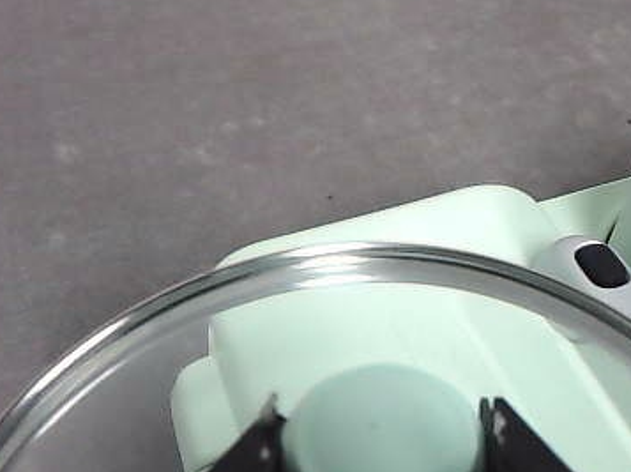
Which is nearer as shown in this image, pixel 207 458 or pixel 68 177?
pixel 207 458

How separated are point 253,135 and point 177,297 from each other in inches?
14.11

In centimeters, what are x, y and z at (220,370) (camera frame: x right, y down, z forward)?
(-2.1, 3.0, 18.1)

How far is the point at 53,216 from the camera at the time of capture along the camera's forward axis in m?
0.484

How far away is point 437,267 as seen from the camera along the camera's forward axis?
0.188m

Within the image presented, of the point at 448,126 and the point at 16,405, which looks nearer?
the point at 16,405

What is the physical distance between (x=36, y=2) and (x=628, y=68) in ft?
1.448

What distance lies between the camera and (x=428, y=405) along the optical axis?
0.375ft

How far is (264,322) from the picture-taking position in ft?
0.613

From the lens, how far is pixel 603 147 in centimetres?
52.6

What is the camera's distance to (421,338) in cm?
20.6

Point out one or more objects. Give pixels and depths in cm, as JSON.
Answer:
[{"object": "grey table", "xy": [161, 80], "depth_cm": 56.6}]

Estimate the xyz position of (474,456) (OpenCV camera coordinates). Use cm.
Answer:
(2.0, 2.8, 10.1)

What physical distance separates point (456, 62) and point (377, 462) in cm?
51.1

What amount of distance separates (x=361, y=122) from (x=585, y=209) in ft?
0.584

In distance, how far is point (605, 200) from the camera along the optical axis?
42.2cm

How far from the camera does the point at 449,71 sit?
57.6 cm

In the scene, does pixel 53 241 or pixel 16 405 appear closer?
pixel 16 405
